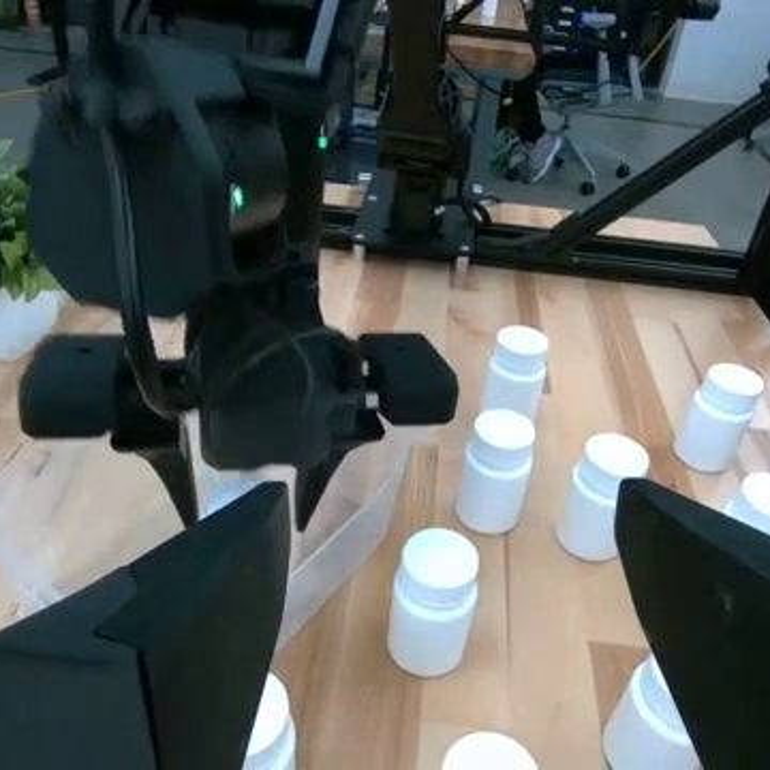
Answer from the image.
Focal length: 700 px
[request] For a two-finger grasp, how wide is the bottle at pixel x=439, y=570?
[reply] around 3.9 cm
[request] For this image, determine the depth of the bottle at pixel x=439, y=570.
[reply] around 31.4 cm
